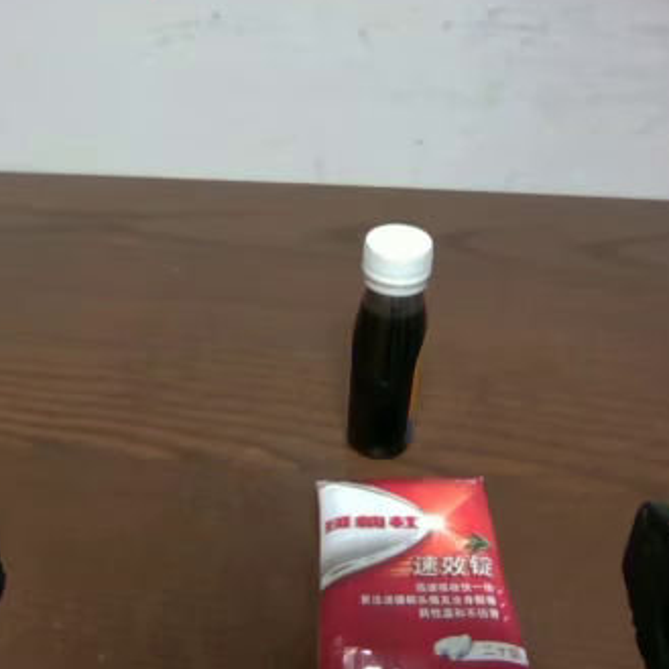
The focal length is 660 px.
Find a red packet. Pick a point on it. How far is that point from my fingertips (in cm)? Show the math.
Where the fingertips would meet: pixel (292, 540), depth ≈ 9.5 cm
Red packet: pixel (417, 606), depth ≈ 22.4 cm
Forward = object depth - fingertip depth = 22.4 - 9.5 = 12.9 cm
Right of the fingertips ≈ 4.2 cm
Down from the fingertips ≈ 6.9 cm
Total distance = √(forward² + right² + down²) = √(12.9² + 4.2² + 6.9²) = 15.2 cm
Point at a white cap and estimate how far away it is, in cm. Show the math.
Location: (399, 245)
Edges: (397, 224), (397, 295)
Apparent size = 295 - 224 = 71 px
Actual size ≈ 3.2 cm
Depth = focal length · actual size / apparent size = 660 · 3.2 / 71 = 29.7 cm
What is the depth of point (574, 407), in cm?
36.0
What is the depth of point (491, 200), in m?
0.586
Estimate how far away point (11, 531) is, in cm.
29.6
